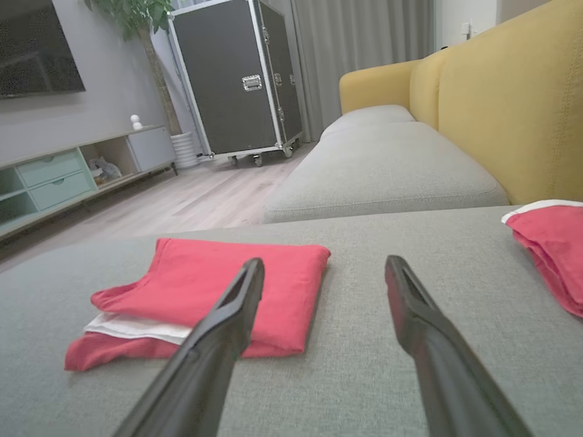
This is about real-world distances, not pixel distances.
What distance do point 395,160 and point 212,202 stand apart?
59.49 inches

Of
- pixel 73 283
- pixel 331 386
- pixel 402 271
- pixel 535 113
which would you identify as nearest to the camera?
pixel 402 271

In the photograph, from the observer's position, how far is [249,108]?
8.782ft

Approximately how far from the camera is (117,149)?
271.7 cm

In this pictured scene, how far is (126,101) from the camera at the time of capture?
3.105 metres

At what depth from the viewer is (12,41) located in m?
2.119

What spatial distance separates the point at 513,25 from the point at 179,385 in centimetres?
94.9

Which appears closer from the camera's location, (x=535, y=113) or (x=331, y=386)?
(x=331, y=386)

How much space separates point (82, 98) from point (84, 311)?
2.975m

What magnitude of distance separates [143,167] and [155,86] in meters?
1.234

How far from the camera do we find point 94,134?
2.745 meters

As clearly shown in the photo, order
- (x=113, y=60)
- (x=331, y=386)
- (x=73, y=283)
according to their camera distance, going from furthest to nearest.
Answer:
(x=113, y=60) → (x=73, y=283) → (x=331, y=386)

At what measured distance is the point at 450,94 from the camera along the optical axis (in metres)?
1.185

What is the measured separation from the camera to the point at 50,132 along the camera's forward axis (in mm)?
2390

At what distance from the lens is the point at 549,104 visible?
1.548 feet

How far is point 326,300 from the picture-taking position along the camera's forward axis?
0.892ft

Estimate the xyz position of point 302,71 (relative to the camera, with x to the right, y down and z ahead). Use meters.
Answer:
(0.129, -1.667, 3.524)

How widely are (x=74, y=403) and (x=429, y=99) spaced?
1.820m

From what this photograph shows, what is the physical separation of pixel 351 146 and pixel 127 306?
34.66 inches

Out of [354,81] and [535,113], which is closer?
[535,113]

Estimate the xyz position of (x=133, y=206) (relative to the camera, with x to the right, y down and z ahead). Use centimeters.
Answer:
(-117.8, -8.4, 236.2)

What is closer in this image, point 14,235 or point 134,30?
point 14,235

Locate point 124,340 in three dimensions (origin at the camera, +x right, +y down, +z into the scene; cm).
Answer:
(-14.3, 10.6, 26.2)
